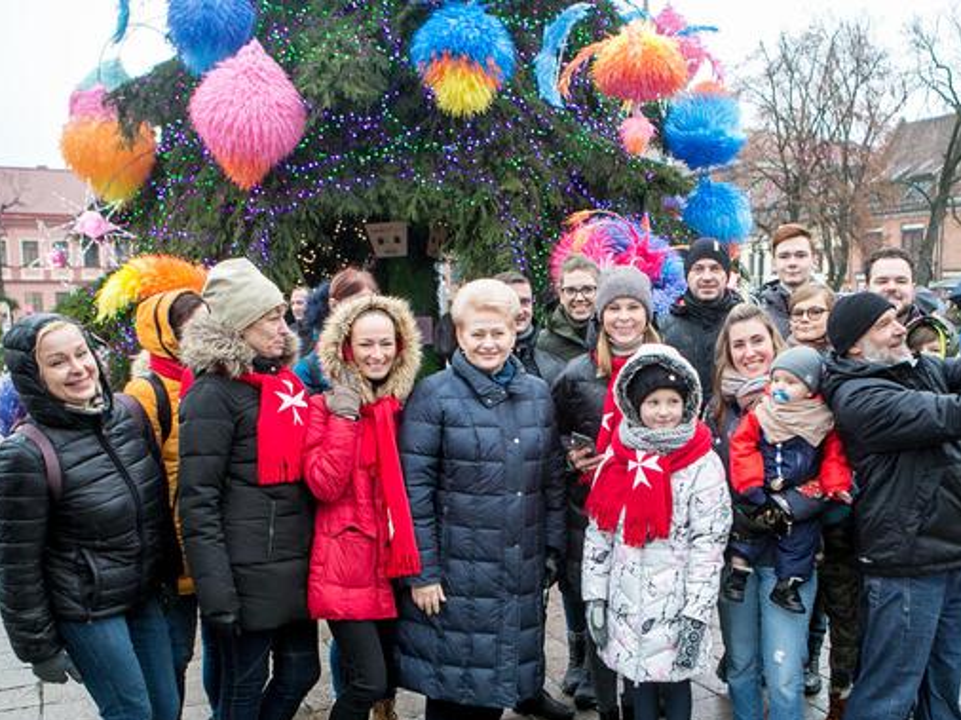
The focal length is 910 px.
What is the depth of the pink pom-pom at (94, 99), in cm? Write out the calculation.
Endpoints: (67, 109), (114, 109)
Physical span ≈ 35.1 cm
Span in pixels = 114 − 67 = 47 px
Depth = focal length × physical span / span in pixels = 910 × 35.1 / 47 = 679.6 cm
